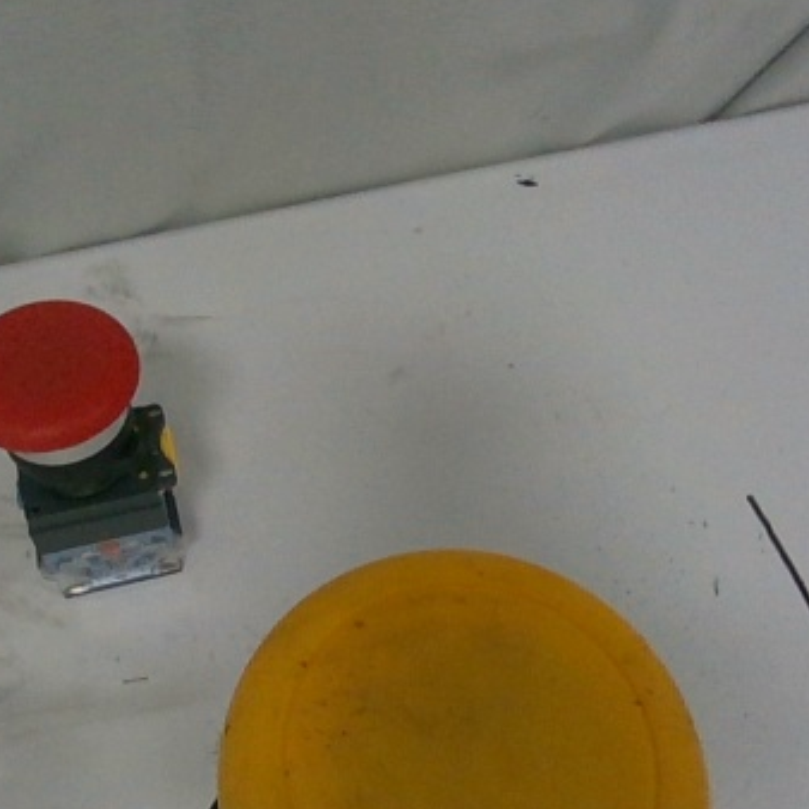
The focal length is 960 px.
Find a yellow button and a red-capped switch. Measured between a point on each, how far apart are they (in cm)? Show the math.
Yellow button: at (467, 800), depth: about 6.7 cm
Red-capped switch: at (49, 376), depth: about 19.6 cm
Difference in the image plane: about 8.2 cm
Depth difference = 19.6 - 6.7 = 12.9 cm
Straight-line distance = sqrt(difference in the image plane^2 + depth difference^2) = sqrt(8.2^2 + 12.9^2) = 15.3 cm
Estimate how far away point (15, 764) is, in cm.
23.1
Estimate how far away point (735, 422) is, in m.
0.28
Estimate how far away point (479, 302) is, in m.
0.30
